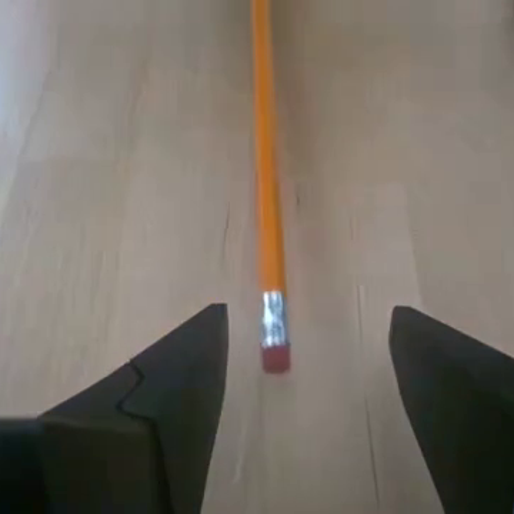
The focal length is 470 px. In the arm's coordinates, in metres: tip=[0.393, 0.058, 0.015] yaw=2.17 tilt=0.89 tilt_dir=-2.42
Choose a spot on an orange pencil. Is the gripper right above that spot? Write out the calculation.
Orange pencil: at (274, 343)
Spot straight below the gripper: (320, 360)
Error right in the picture ≈ -0.012 m
Error up in the picture ≈ 0.003 m
Picture right, in the arm's axes = (cos(yaw), sin(yaw)) = (cos(2.17), sin(2.17)) = (-0.564, 0.826)
Picture up, in the arm's axes = (-sin(yaw), cos(yaw)) = (-0.826, -0.564)
Move = error right × picture right + error up × picture up = -0.012 × (-0.564, 0.826) + 0.003 × (-0.826, -0.564) = (0.004, -0.012) m
Target = tip + move = (0.393, 0.058) + (0.004, -0.012) = (0.397, 0.046) m
Distance to move = √(0.004² + (-0.012)²) = 0.013 m
Lined up (within 0.02 m)? 0.013 < 0.02, so yes
